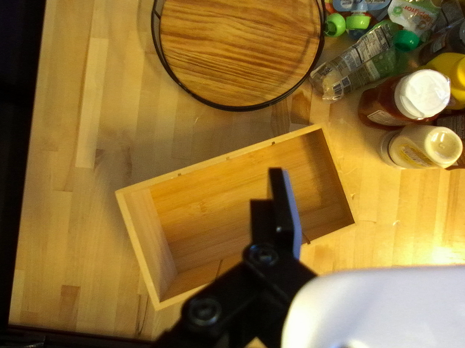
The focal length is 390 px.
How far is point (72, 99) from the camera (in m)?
0.58
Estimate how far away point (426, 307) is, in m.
0.07
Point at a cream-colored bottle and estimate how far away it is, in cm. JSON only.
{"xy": [421, 147], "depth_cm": 44.0}
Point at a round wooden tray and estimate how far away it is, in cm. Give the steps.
Position in the image: (241, 36)
Opposite edges: (159, 29), (322, 29)
Span in pixels = 322 − 159 = 163 px
True span ≈ 23.1 cm
Distance = focal length × true span / span in pixels = 390 × 23.1 / 163 = 55.3 cm
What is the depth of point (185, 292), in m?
0.45
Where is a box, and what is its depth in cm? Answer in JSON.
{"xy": [187, 207], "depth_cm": 56.2}
